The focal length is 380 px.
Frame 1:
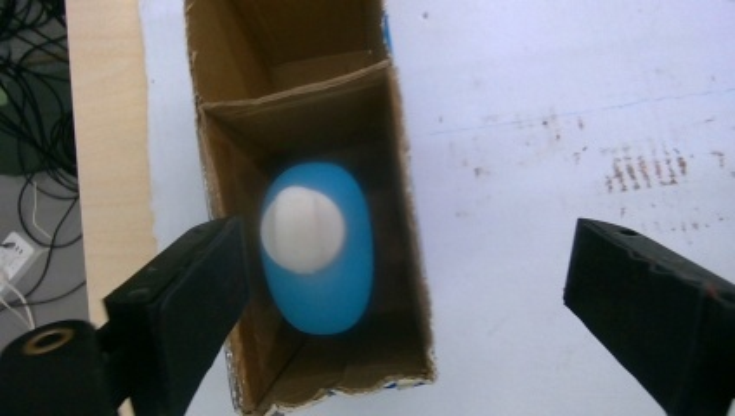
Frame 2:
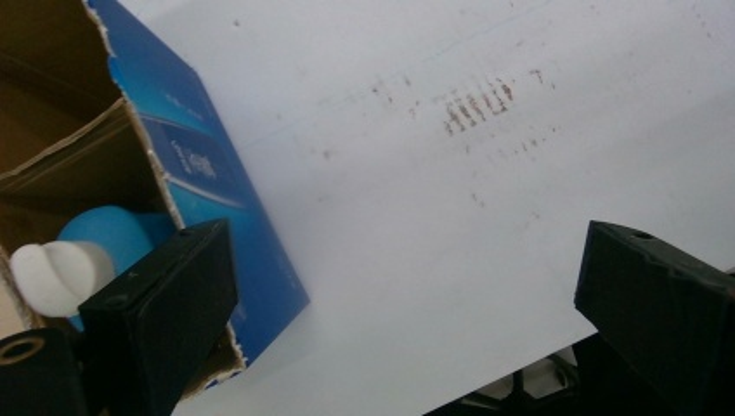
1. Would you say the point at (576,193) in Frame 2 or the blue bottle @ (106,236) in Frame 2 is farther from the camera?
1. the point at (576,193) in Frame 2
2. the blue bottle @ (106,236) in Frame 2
1. the point at (576,193) in Frame 2
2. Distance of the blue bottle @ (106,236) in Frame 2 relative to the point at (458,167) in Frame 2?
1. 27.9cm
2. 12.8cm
1. 27.9cm
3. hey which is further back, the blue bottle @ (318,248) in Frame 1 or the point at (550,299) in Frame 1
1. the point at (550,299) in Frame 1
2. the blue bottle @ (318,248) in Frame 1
1. the point at (550,299) in Frame 1
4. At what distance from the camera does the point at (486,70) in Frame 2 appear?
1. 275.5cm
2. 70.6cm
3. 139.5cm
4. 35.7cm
4. 35.7cm
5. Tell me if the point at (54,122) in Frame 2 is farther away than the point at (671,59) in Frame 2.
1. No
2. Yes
1. No
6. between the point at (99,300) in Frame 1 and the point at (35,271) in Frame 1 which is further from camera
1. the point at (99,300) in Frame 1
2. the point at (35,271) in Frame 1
2. the point at (35,271) in Frame 1
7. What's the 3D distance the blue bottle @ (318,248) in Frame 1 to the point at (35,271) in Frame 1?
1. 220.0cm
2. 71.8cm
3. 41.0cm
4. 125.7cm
4. 125.7cm
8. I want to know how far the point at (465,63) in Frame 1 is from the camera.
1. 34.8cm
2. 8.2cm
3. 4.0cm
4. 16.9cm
1. 34.8cm
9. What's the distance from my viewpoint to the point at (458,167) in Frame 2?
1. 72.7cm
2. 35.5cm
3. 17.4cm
2. 35.5cm
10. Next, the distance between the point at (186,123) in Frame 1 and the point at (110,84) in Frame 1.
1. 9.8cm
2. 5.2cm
1. 9.8cm
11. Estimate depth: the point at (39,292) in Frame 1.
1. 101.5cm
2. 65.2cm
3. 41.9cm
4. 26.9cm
1. 101.5cm
